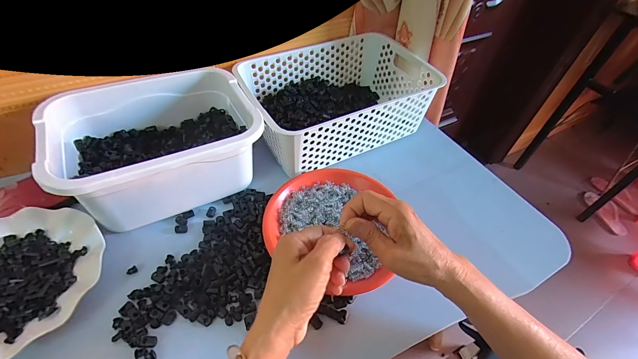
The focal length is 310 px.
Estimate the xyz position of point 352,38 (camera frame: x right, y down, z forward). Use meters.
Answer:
(0.064, -0.266, 0.587)

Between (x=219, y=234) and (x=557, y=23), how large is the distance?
1.303m

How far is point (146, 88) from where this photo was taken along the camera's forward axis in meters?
0.457

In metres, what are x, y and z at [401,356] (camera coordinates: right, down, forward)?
(0.251, 0.542, 0.949)

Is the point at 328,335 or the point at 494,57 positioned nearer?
the point at 328,335

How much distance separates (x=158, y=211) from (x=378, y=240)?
29.2cm

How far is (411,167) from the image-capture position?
20.60 inches

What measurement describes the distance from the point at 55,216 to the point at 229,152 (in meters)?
0.238

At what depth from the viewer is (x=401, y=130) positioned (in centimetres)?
54.7

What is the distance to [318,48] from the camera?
563mm

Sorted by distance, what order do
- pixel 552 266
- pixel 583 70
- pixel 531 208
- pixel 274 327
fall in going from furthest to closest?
pixel 583 70, pixel 531 208, pixel 552 266, pixel 274 327

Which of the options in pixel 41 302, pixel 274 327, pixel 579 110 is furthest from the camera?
pixel 579 110

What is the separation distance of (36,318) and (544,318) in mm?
1806

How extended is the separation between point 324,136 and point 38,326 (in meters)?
0.386

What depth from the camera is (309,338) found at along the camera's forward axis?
0.350 m

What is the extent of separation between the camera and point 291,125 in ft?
1.681

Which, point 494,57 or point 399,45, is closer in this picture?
point 399,45

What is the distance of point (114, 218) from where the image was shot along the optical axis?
14.89 inches

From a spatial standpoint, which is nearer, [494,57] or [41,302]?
[41,302]

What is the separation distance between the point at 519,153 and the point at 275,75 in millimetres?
1300

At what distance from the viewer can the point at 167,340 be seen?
0.334 meters

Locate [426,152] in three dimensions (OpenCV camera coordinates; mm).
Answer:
(189, -47, 542)

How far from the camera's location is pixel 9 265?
35.6 cm
